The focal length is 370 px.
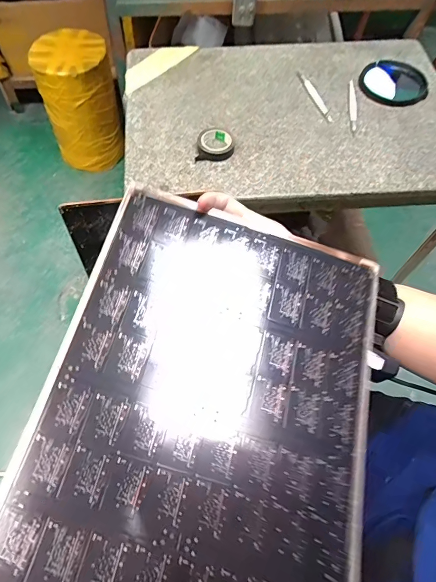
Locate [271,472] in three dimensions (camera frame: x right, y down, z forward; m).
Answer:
(0.040, 0.136, 0.268)

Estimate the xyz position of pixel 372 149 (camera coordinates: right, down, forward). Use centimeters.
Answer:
(26.1, -23.9, 68.0)

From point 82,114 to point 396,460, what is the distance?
3.864ft

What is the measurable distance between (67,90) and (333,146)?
757mm

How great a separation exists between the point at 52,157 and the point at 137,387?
1.339 m

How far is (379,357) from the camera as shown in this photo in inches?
14.79

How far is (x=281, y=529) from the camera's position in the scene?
9.88 inches

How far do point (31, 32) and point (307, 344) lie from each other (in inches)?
53.54

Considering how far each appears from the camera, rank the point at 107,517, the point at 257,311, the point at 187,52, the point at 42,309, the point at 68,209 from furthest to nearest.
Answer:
the point at 42,309 → the point at 187,52 → the point at 68,209 → the point at 257,311 → the point at 107,517

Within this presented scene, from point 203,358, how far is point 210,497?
0.102 m

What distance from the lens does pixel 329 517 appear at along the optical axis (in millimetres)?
263

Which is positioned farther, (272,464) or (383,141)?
(383,141)

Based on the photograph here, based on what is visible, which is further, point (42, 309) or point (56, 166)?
point (56, 166)

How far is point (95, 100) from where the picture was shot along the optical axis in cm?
111.5

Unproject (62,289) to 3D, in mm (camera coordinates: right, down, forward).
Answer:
(-464, -3, 1074)

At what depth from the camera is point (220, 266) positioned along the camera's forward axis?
0.334m

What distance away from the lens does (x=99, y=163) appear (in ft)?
4.118

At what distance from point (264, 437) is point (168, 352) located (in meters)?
0.099

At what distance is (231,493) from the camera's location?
0.834 ft

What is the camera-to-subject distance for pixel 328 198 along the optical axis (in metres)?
0.634

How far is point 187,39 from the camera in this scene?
1235 mm

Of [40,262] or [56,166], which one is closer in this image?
[40,262]

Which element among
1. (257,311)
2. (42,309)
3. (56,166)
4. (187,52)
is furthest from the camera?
(56,166)
